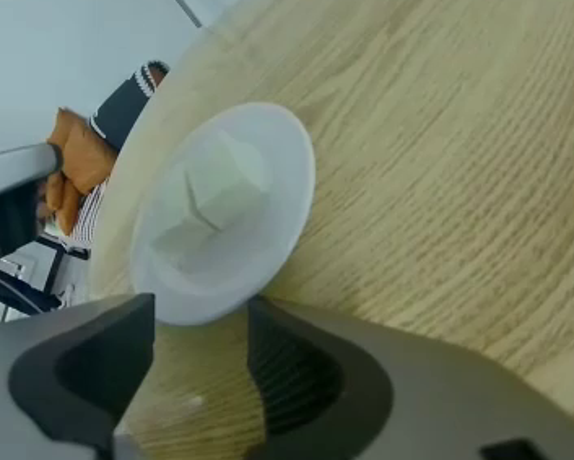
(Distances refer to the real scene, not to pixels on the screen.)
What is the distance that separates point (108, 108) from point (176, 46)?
0.44 m

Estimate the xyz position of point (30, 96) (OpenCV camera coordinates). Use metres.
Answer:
(-1.278, -0.648, 0.679)

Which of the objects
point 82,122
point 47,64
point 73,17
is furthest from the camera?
point 82,122

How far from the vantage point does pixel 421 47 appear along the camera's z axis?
0.14m

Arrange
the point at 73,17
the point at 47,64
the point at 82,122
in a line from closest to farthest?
1. the point at 73,17
2. the point at 47,64
3. the point at 82,122

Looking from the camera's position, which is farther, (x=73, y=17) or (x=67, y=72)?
(x=67, y=72)

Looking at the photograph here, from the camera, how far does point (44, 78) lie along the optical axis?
2.025 ft

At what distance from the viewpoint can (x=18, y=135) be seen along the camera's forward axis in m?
0.92

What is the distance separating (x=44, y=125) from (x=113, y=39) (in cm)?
85.3

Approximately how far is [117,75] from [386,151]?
3.509ft

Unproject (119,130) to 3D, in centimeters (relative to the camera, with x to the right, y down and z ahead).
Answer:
(-74.7, -44.1, 87.6)

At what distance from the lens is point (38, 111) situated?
776mm

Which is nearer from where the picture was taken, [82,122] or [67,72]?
[67,72]

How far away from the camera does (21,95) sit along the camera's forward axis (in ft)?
2.15

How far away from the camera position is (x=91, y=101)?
787 mm

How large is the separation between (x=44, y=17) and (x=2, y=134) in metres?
1.22

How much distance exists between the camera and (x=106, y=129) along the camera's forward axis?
864 mm

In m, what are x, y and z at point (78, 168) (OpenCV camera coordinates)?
(-1.029, -0.280, 0.913)

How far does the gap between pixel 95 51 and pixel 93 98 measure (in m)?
0.27

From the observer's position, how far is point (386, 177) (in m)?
0.13

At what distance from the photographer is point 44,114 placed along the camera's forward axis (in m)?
0.80

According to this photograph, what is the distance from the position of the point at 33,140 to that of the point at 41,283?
1757 mm
